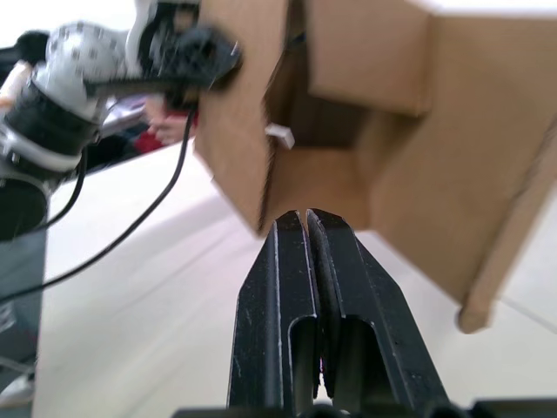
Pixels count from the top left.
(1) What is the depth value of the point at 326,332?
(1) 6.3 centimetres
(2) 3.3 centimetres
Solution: (1) 6.3 centimetres
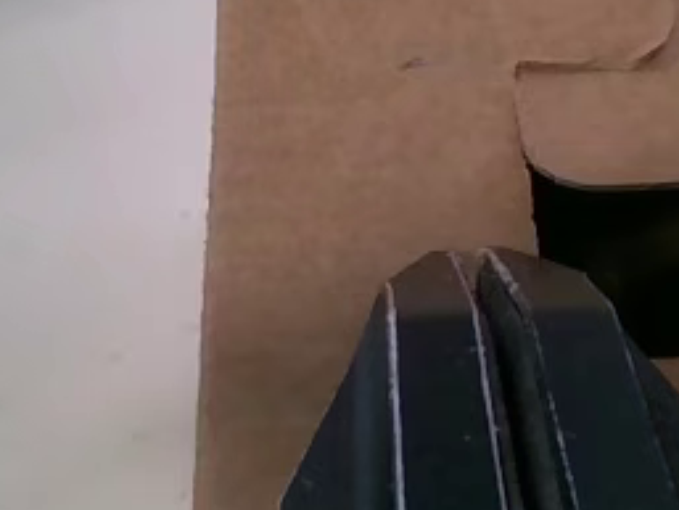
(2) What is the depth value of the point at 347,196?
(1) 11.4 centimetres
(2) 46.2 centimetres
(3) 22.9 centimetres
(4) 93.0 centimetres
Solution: (1) 11.4 centimetres
